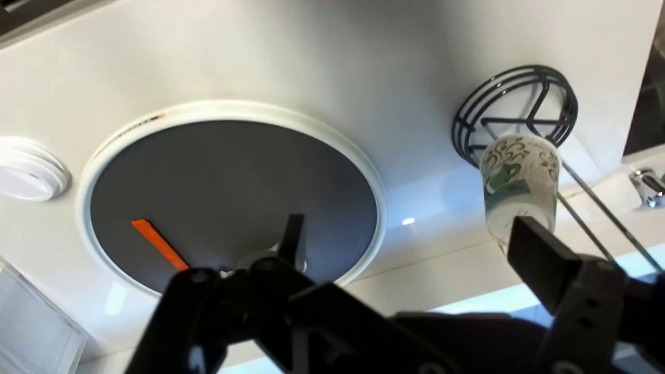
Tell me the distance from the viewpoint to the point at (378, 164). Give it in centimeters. approx. 55.5 cm
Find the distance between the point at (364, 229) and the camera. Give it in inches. approx. 24.5 in
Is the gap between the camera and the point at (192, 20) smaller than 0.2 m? nope
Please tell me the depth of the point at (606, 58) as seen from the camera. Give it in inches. approx. 18.9 in
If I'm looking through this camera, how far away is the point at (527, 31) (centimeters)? approx. 44.3 cm
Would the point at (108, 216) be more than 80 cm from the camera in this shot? nope
